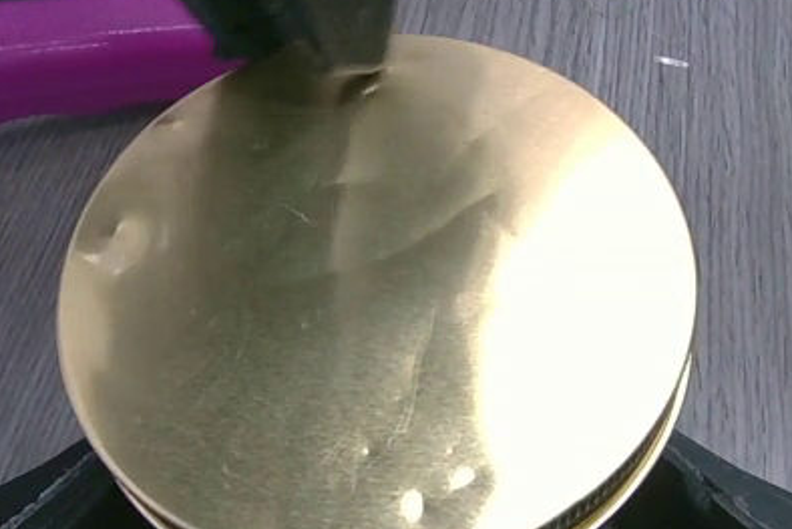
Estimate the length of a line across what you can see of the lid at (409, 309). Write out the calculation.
True size ≈ 7.5 cm
Opposite edges: (62, 352), (694, 275)
Size in the image = √((694 − 62)² + (352 − 275)²) = 637 px
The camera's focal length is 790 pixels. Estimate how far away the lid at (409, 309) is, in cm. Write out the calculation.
Distance from the camera = focal length × true size ÷ size in the image = 790 × 7.5 ÷ 637 = 9.3 cm
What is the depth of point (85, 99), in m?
0.20
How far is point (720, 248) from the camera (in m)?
0.18
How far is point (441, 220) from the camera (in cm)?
9.6
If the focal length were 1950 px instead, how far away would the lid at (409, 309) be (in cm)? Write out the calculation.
Distance from the camera = focal length × true size ÷ size in the image = 1950 × 7.5 ÷ 637 = 23.0 cm
